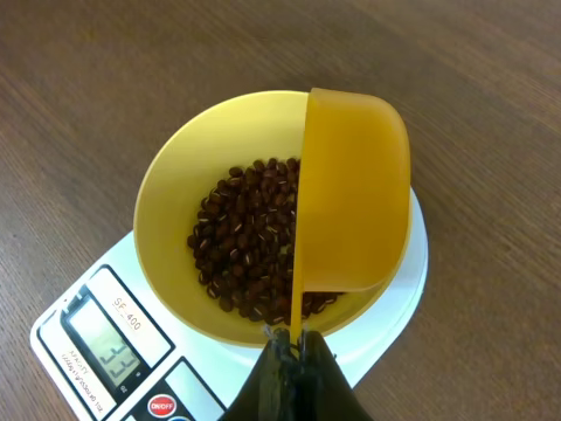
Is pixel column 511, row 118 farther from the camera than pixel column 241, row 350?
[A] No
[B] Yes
B
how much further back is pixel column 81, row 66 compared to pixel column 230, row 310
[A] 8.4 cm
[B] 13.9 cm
B
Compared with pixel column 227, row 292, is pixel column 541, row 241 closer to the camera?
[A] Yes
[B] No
B
